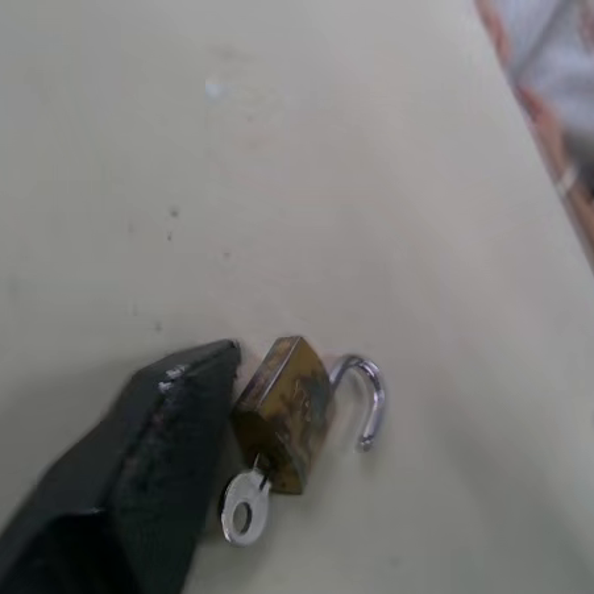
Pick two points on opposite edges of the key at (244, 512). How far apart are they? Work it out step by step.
Actual span: about 1.2 cm
Edge pixels: (241, 546), (248, 470)
Span in the image = sqrt((248 - 241)^2 + (546 - 470)^2) = 76 px
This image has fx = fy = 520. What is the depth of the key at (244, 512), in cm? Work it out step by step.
Depth = focal length * actual span / span in the image = 520 * 1.2 / 76 = 8.2 cm
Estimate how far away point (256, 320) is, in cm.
11.3
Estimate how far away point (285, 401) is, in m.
0.102
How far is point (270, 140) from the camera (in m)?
0.137
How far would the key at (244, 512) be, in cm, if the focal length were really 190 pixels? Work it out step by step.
Depth = focal length * actual span / span in the image = 190 * 1.2 / 76 = 3.0 cm
